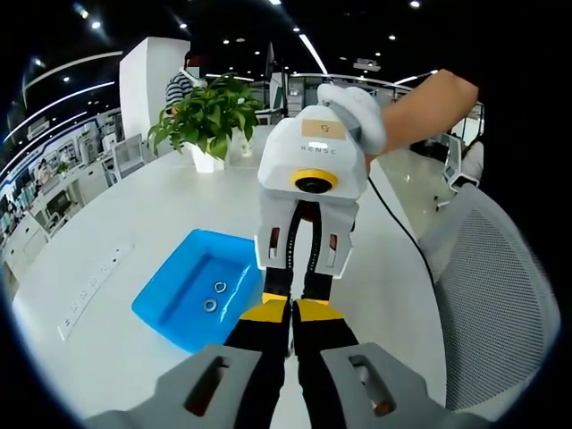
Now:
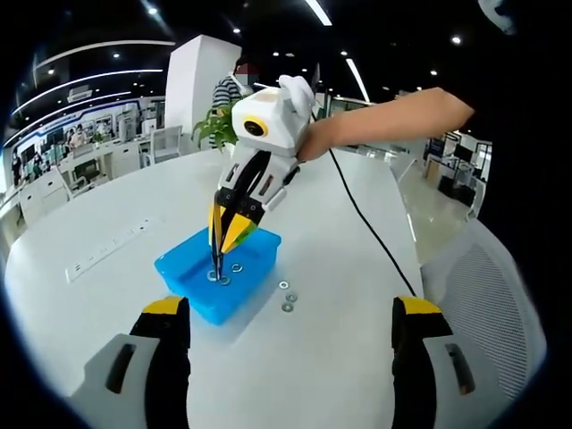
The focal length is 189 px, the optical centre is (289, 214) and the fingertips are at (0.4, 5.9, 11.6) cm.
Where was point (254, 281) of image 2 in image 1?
[240, 299]
